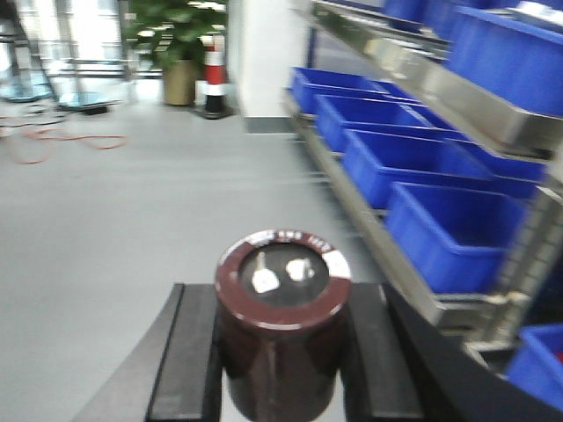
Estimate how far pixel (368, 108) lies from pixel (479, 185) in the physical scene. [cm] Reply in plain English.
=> The straight-line distance between pixel (479, 185) and pixel (368, 108) is 77.4 cm.
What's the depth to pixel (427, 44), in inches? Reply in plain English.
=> From the lens, pixel (427, 44) is about 60.8 in away.
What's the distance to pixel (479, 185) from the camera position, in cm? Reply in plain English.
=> The distance between the lens and pixel (479, 185) is 152.0 cm.
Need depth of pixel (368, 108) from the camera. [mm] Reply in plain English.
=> From where the picture was taken, pixel (368, 108) is about 2134 mm away.
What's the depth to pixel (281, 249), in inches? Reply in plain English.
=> Measured from the camera, pixel (281, 249) is 4.5 in away.
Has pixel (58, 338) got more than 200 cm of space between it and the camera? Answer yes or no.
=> No.
